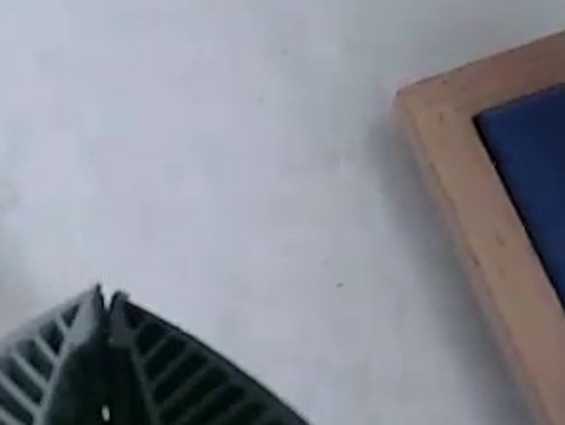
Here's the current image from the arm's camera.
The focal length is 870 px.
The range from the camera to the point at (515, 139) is one hundred forty-seven millimetres.
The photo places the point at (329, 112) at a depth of one hundred fifty-eight millimetres.
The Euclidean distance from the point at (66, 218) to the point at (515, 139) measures seventy-seven millimetres.
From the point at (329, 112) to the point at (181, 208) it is thirty-one millimetres.
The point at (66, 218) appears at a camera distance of one hundred fifty-five millimetres.
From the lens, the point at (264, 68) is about one hundred fifty-nine millimetres away.
